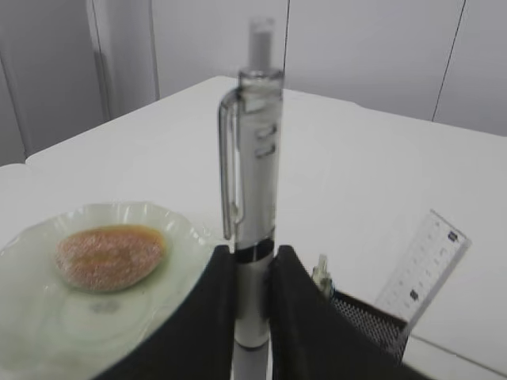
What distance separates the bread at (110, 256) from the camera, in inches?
16.5 inches, roughly.
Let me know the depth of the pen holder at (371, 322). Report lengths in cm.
Around 29.3 centimetres.
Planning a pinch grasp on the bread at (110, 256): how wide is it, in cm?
I'd say 7.2 centimetres.
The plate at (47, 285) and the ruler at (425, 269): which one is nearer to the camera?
Pretty sure it's the ruler.
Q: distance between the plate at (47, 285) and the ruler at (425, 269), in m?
It's about 0.382 metres.
